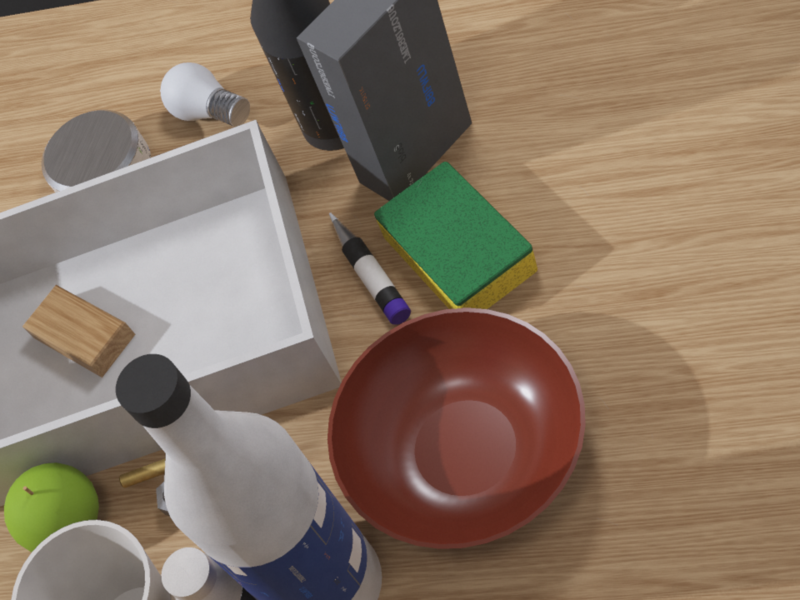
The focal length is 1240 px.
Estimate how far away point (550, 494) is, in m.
0.775
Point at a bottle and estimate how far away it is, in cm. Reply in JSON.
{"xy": [199, 578], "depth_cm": 73.0}
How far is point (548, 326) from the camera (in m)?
0.874
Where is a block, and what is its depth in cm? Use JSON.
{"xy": [79, 330], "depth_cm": 93.3}
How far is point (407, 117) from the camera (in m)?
0.906
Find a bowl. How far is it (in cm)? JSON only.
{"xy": [456, 428], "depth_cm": 84.6}
